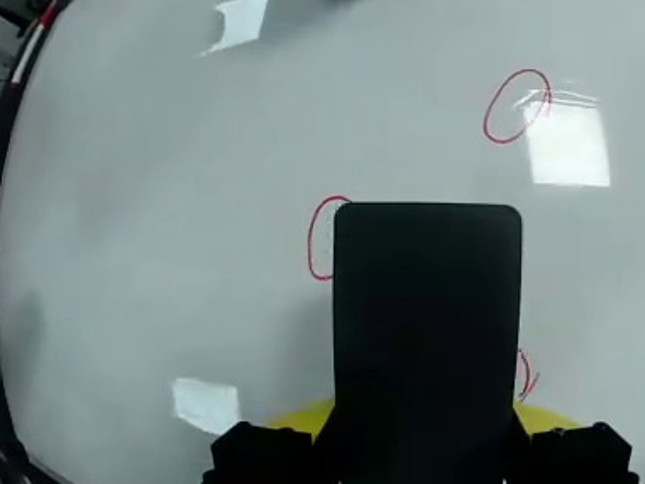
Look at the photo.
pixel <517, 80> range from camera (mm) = 167
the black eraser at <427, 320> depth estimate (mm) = 81
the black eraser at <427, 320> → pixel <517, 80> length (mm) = 164
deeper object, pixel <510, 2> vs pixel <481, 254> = pixel <510, 2>
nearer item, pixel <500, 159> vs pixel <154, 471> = pixel <500, 159>
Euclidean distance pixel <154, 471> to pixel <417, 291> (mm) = 252
